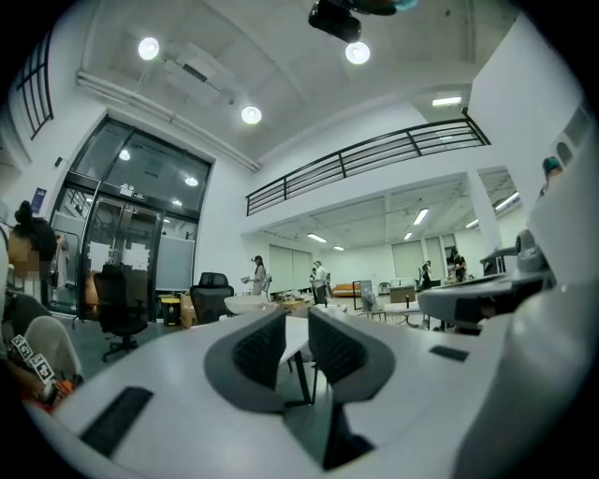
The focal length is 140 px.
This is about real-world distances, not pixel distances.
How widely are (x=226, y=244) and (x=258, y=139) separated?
349.1cm

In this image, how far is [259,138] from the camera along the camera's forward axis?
13.003 ft

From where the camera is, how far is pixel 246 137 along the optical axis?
149.26 inches

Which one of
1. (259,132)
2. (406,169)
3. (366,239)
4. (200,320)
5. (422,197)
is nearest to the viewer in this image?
(200,320)

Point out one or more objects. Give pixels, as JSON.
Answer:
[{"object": "pan", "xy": [244, 303]}]

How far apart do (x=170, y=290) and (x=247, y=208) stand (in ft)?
10.07

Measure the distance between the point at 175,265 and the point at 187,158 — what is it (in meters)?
2.95

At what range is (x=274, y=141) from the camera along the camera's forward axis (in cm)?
384.0

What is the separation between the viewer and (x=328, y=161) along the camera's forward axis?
2907 millimetres

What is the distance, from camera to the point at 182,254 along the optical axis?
280.8cm

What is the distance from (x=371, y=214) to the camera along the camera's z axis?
11.266ft

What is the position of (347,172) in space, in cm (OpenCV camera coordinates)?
(102.5, -136.2, 264.2)

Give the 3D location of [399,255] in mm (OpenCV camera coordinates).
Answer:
(4834, 794, 5866)

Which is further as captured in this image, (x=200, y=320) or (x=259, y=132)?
(x=259, y=132)

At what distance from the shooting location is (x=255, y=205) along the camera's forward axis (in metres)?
4.08

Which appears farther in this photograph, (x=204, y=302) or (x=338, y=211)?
(x=338, y=211)

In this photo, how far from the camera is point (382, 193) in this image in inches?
83.46

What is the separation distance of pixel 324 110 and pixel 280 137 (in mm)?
1496
